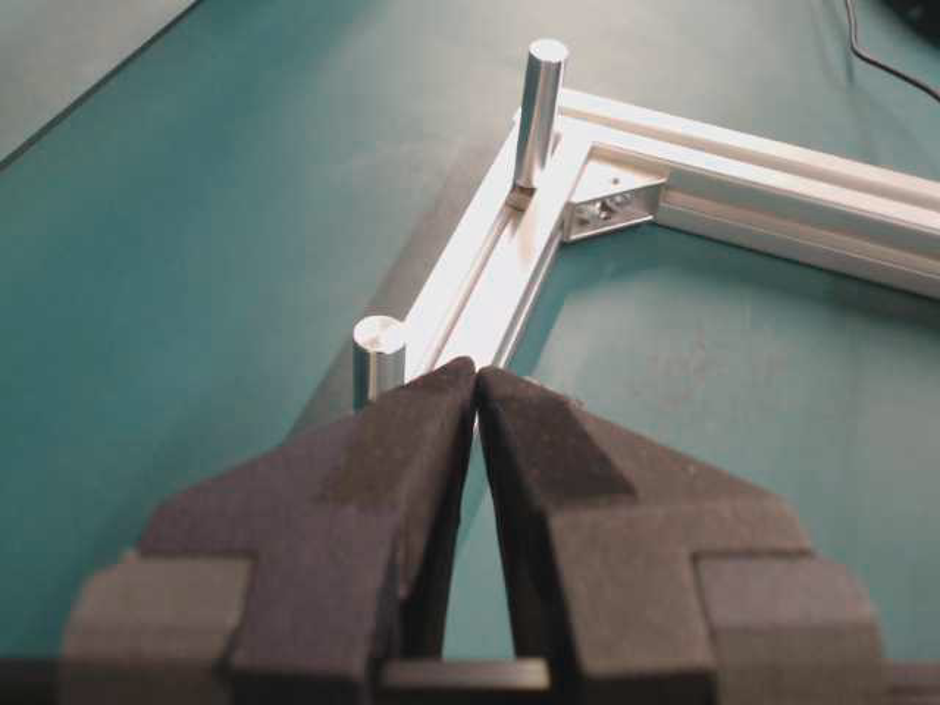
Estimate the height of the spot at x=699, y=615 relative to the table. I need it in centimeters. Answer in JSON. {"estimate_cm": 17.2}
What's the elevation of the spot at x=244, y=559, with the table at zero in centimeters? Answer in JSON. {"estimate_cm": 16.8}
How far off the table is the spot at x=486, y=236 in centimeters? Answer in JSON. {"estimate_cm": 1.9}
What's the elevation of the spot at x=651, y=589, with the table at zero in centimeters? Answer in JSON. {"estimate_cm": 17.1}
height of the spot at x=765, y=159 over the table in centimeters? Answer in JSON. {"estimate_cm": 2.1}
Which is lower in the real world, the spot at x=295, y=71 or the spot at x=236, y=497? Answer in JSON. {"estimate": "spot at x=295, y=71"}
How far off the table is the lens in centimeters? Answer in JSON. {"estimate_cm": 22.4}
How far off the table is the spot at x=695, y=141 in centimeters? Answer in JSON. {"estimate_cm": 2.1}
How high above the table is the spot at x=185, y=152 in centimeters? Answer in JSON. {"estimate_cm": 0.0}
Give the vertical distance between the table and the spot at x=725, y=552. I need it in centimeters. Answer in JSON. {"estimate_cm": 17.1}
